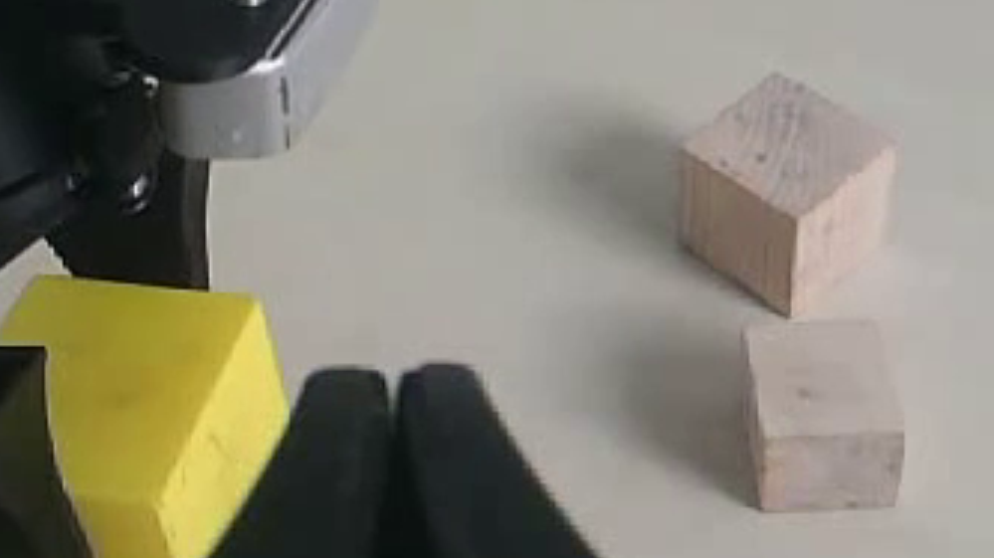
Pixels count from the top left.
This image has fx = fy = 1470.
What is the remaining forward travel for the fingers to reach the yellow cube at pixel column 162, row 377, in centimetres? 20.2
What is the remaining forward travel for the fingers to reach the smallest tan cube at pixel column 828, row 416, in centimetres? 25.9
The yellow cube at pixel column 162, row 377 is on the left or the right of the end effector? left
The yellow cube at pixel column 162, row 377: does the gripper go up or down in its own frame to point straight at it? down
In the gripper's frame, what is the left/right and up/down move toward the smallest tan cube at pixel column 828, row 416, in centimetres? 13.1 to the right / 16.7 down
